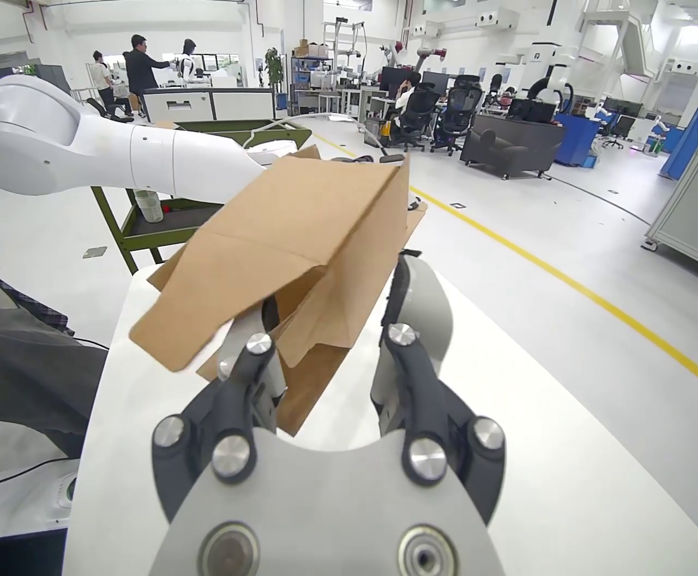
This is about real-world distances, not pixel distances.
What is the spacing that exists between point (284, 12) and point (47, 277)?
5884mm

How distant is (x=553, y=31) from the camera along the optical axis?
3.878 meters

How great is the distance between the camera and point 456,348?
397mm

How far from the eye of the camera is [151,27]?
4.076m

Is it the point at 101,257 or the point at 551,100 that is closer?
the point at 101,257

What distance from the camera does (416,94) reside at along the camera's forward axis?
3478mm

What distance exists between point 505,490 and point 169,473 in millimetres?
344

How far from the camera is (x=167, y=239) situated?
902 mm

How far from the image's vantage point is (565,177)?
10.844 feet

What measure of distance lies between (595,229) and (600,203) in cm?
94.4

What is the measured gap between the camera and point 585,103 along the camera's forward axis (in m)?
3.718

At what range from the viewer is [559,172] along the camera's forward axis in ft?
11.481

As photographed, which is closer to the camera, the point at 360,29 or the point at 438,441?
the point at 438,441

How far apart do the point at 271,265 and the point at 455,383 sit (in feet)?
1.119

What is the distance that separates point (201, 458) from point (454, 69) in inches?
279.67

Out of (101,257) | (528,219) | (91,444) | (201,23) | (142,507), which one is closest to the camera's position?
(142,507)

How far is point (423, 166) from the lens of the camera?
337.8cm

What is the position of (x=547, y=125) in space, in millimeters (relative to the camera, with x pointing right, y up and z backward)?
(2419, 1762, -2738)

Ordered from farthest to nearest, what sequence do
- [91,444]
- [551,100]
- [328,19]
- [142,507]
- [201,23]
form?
1. [328,19]
2. [201,23]
3. [551,100]
4. [91,444]
5. [142,507]

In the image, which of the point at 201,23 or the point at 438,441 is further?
the point at 201,23

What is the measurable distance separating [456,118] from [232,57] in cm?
427.4

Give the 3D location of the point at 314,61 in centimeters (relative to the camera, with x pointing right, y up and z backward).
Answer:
(-40.1, 425.8, -489.5)

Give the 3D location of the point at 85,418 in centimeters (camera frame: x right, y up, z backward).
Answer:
(-48.3, -26.7, -47.8)
